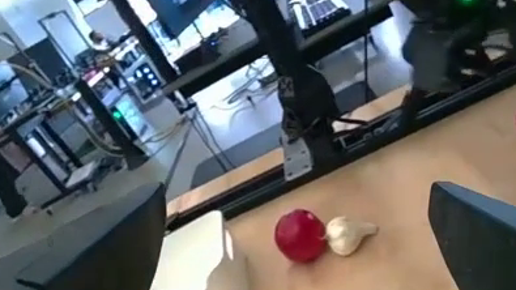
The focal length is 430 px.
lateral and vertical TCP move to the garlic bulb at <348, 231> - Right 9.1 cm, down 24.3 cm
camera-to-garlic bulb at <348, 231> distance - 52.8 cm
